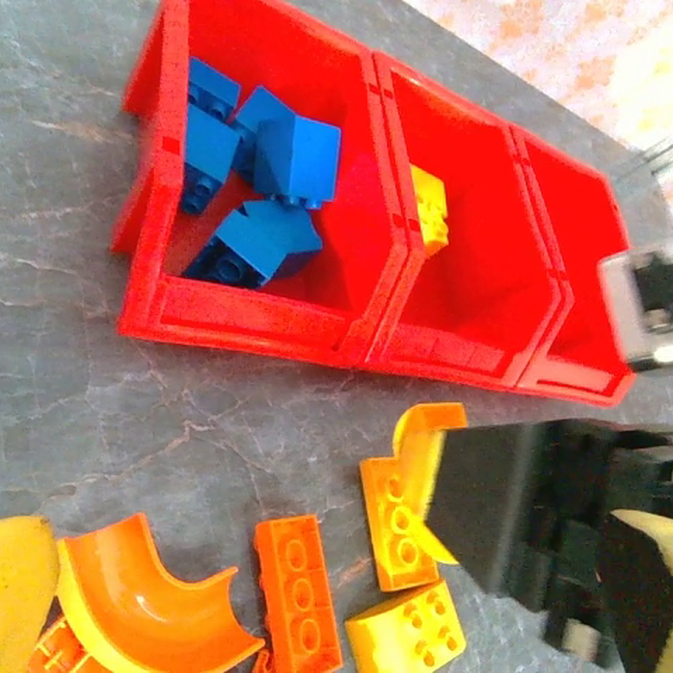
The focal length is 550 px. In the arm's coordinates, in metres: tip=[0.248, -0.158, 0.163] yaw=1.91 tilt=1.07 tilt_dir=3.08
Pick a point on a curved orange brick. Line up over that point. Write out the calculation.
Curved orange brick: at (136, 617)
Spot straight below the gripper: (107, 587)
Gap right in the image: about 0.012 m
Gap up in the image: about -0.010 m
Image right, in the arm's axes = (cos(yaw), sin(yaw)) = (cos(1.91), sin(1.91)) = (-0.333, 0.943)
Image up, in the arm's axes = (-sin(yaw), cos(yaw)) = (-0.943, -0.333)
Move = gap right * image right + gap up * image up = 0.012 * (-0.333, 0.943) + (-0.010) * (-0.943, -0.333) = (0.005, 0.015) m
New position = tip + move = (0.248, -0.158) + (0.005, 0.015) = (0.253, -0.143) m
Distance to move = sqrt(0.005^2 + 0.015^2) = 0.016 m
Lined up before the move (within 0.02 m)? 0.016 < 0.02, so yes
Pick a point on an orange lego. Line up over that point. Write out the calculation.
Orange lego: at (302, 627)
Spot straight below the gripper: (107, 587)
Gap right in the image: about 0.081 m
Gap up in the image: about -0.013 m
Image right, in the arm's axes = (cos(yaw), sin(yaw)) = (cos(1.91), sin(1.91)) = (-0.333, 0.943)
Image up, in the arm's axes = (-sin(yaw), cos(yaw)) = (-0.943, -0.333)
Move = gap right * image right + gap up * image up = 0.081 * (-0.333, 0.943) + (-0.013) * (-0.943, -0.333) = (-0.015, 0.081) m
New position = tip + move = (0.248, -0.158) + (-0.015, 0.081) = (0.233, -0.077) m
Distance to move = sqrt((-0.015)^2 + 0.081^2) = 0.082 m
Lined up before the move (within 0.02 m)? 0.082 >= 0.02, so no
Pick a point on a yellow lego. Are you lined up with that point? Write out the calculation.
Yellow lego: at (411, 634)
Spot straight below the gripper: (107, 587)
Gap right in the image: about 0.139 m
Gap up in the image: about -0.016 m
Image right, in the arm's axes = (cos(yaw), sin(yaw)) = (cos(1.91), sin(1.91)) = (-0.333, 0.943)
Image up, in the arm's axes = (-sin(yaw), cos(yaw)) = (-0.943, -0.333)
Move = gap right * image right + gap up * image up = 0.139 * (-0.333, 0.943) + (-0.016) * (-0.943, -0.333) = (-0.031, 0.136) m
New position = tip + move = (0.248, -0.158) + (-0.031, 0.136) = (0.217, -0.022) m
Distance to move = sqrt((-0.031)^2 + 0.136^2) = 0.139 m
Lined up (within 0.02 m)? 0.139 >= 0.02, so no
